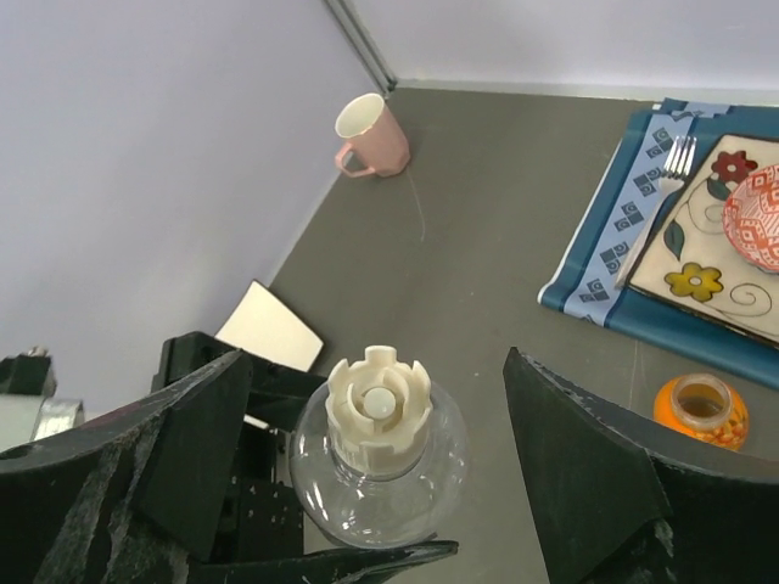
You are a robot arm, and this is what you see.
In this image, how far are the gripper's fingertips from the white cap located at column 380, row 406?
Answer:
0.6 in
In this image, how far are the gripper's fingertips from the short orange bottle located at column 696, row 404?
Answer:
12.8 in
